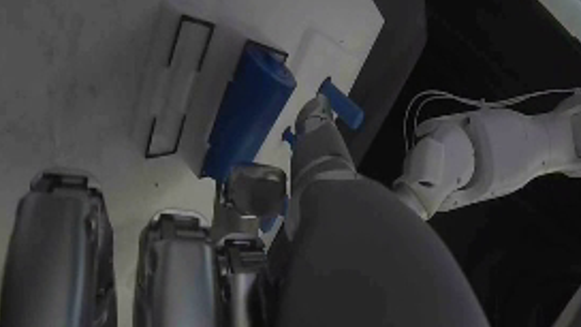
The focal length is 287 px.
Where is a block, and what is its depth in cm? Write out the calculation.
Location: (246, 107)
Opposite edges: (220, 105), (272, 127)
Apparent size = sqrt((272 - 220)^2 + (127 - 105)^2) = 56 px
Real size: about 2.8 cm
Depth = focal length * real size / apparent size = 287 * 2.8 / 56 = 14.3 cm
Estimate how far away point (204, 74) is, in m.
0.127
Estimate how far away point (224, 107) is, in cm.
14.2
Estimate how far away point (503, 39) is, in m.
0.990
